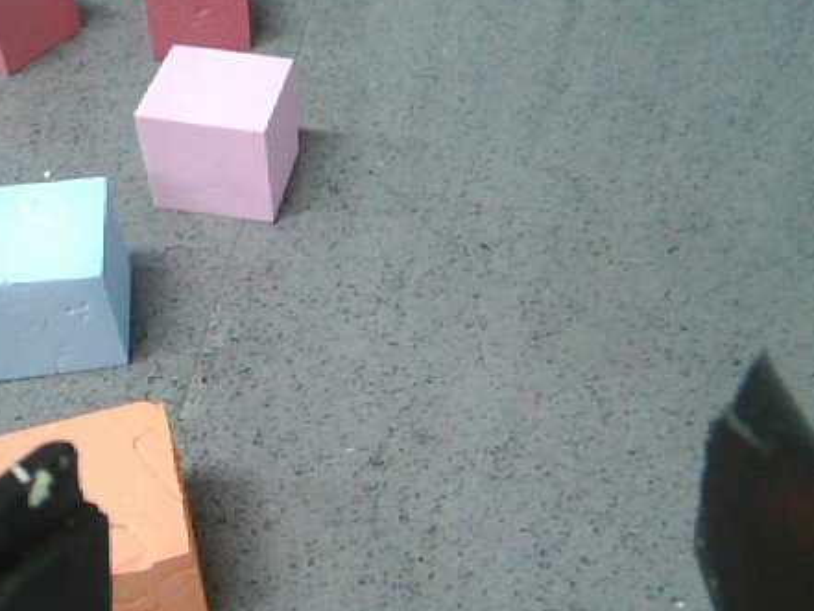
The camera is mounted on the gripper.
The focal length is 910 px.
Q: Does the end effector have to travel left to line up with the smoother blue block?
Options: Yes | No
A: Yes
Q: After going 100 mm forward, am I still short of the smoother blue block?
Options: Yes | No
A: Yes
